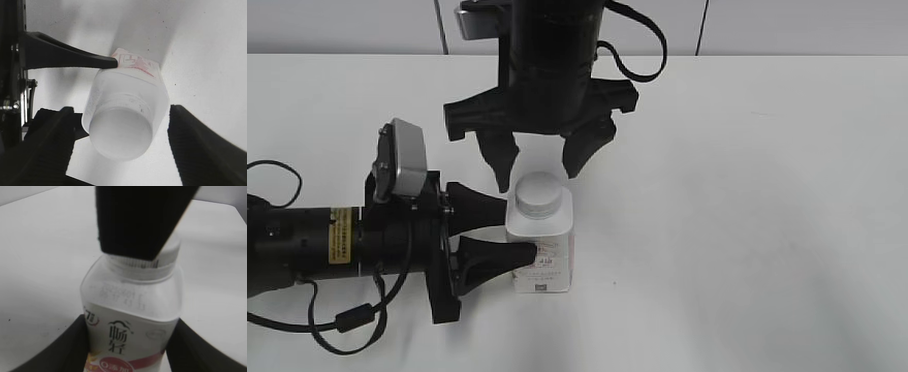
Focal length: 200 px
| fingertips to the cap @ x=120, y=133 (cm) | 0.7 |
